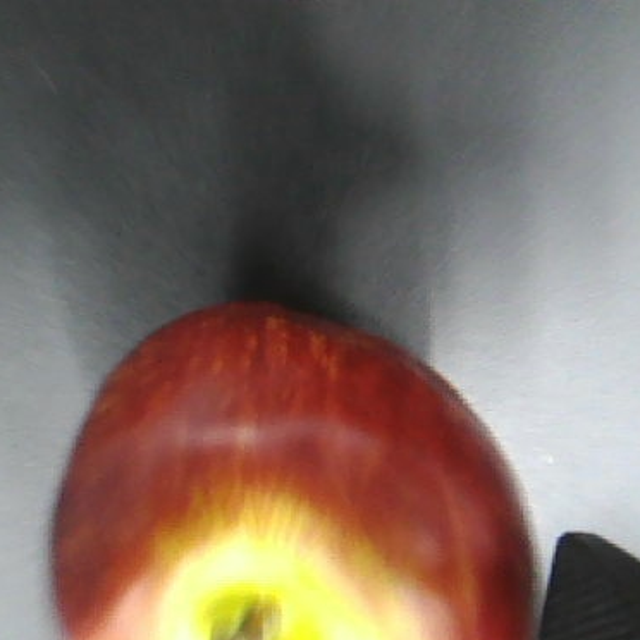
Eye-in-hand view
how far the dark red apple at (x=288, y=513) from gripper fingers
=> 2.4 cm.
